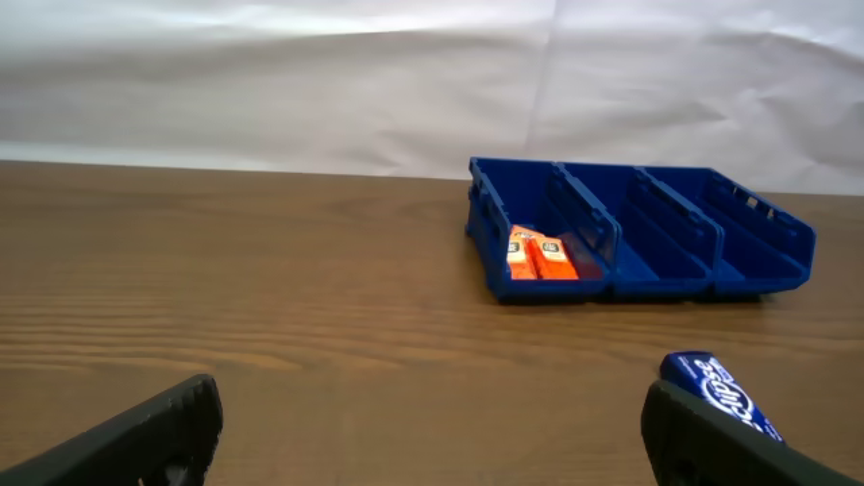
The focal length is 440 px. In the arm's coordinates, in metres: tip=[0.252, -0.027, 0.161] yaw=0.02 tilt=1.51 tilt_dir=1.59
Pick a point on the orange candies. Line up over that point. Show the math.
Orange candies: at (542, 257)
Spot straight below the gripper: below the image
Error right in the image: about 0.106 m
Error up in the image: about 0.291 m
Image right, in the arm's axes = (cos(yaw), sin(yaw)) = (cos(0.02), sin(0.02)) = (1.000, 0.020)
Image up, in the arm's axes = (-sin(yaw), cos(yaw)) = (-0.020, 1.000)
Move = error right * image right + error up * image up = 0.106 * (1.000, 0.020) + 0.291 * (-0.020, 1.000) = (0.100, 0.293) m
Goal = tip + move = (0.252, -0.027) + (0.100, 0.293) = (0.352, 0.266) m
Distance to move = sqrt(0.100^2 + 0.293^2) = 0.310 m
Lined up to begin with (within 0.02 m)? 0.310 >= 0.02, so no
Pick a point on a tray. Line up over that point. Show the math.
Tray: at (663, 286)
Spot straight below the gripper: below the image
Error right in the image: about 0.211 m
Error up in the image: about 0.265 m
Image right, in the arm's axes = (cos(yaw), sin(yaw)) = (cos(0.02), sin(0.02)) = (1.000, 0.020)
Image up, in the arm's axes = (-sin(yaw), cos(yaw)) = (-0.020, 1.000)
Move = error right * image right + error up * image up = 0.211 * (1.000, 0.020) + 0.265 * (-0.020, 1.000) = (0.206, 0.269) m
Goal = tip + move = (0.252, -0.027) + (0.206, 0.269) = (0.458, 0.242) m
Distance to move = sqrt(0.206^2 + 0.269^2) = 0.339 m
Lined up to begin with (within 0.02 m)? 0.339 >= 0.02, so no
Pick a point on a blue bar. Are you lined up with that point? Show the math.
Blue bar: at (714, 385)
Spot straight below the gripper: below the image
Error right in the image: about 0.204 m
Error up in the image: about 0.157 m
Image right, in the arm's axes = (cos(yaw), sin(yaw)) = (cos(0.02), sin(0.02)) = (1.000, 0.020)
Image up, in the arm's axes = (-sin(yaw), cos(yaw)) = (-0.020, 1.000)
Move = error right * image right + error up * image up = 0.204 * (1.000, 0.020) + 0.157 * (-0.020, 1.000) = (0.201, 0.161) m
Goal = tip + move = (0.252, -0.027) + (0.201, 0.161) = (0.453, 0.134) m
Distance to move = sqrt(0.201^2 + 0.161^2) = 0.258 m
Lined up (within 0.02 m)? 0.258 >= 0.02, so no
